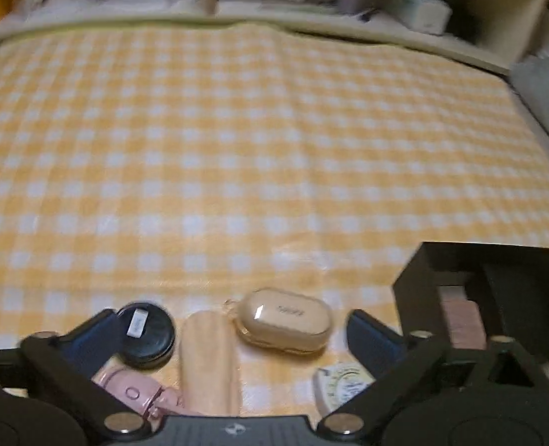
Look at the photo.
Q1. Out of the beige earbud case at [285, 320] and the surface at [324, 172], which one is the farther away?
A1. I'd go with the surface at [324, 172].

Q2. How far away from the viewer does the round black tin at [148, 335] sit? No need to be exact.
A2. The camera is 24 cm from the round black tin at [148, 335].

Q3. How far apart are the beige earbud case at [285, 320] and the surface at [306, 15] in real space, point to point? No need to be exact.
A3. About 56 cm, straight-line.

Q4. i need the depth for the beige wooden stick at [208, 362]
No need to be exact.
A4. Somewhere near 24 cm.

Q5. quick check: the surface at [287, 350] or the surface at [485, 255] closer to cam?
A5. The surface at [287, 350] is nearer.

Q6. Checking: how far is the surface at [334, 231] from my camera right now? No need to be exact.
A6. 36 cm, roughly.

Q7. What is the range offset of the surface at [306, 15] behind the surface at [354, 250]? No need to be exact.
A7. Around 25 cm, I think.

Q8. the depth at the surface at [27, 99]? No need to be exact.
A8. Looks like 37 cm.

